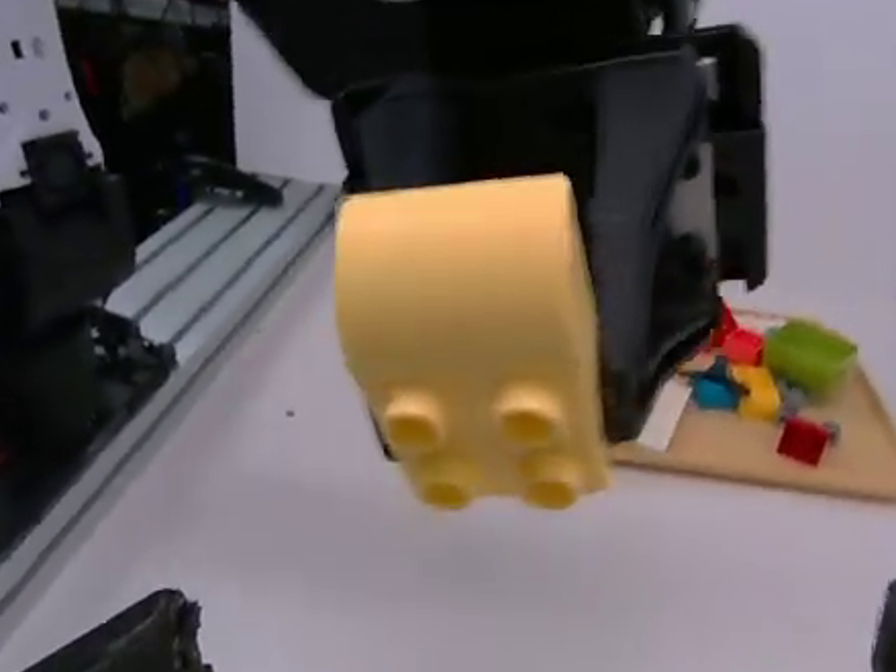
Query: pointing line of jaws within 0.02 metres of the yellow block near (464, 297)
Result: no
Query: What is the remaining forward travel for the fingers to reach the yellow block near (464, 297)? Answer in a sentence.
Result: The approach depth from the fingertips to the yellow block near (464, 297) is about 1.0 inches.
